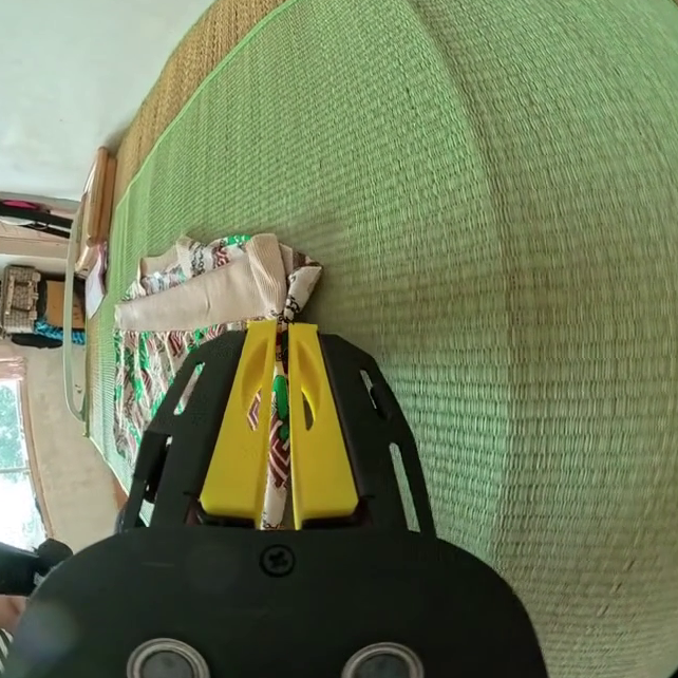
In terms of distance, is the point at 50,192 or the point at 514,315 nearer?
the point at 514,315

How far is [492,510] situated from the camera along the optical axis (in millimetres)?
140

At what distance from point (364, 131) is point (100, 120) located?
89.2 centimetres

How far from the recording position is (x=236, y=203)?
10.72 inches

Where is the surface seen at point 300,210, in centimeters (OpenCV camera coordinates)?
(-2.8, -10.3, 22.2)

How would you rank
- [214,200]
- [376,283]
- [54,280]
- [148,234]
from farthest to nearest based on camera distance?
[54,280]
[148,234]
[214,200]
[376,283]

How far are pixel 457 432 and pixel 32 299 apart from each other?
248.3 centimetres

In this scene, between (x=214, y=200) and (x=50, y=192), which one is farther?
(x=50, y=192)

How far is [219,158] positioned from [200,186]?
0.05 m

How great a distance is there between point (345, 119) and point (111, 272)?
28.38 inches

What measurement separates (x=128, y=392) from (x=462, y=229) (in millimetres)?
528

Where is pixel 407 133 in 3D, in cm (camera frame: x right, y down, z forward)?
(5.0, -13.2, 16.6)

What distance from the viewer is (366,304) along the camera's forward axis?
19.1cm

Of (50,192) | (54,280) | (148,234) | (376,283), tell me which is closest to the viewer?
(376,283)

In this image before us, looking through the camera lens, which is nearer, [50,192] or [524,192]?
[524,192]

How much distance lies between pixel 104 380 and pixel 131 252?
1.321 ft

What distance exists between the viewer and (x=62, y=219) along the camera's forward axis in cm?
82.8

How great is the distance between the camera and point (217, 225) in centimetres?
29.4

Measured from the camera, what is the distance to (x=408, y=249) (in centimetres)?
17.4

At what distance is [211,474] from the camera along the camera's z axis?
0.06 metres

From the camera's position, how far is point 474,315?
0.15 metres

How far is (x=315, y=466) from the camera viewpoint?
6.9cm

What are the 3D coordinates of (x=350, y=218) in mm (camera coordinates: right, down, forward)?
(10, -83, 196)
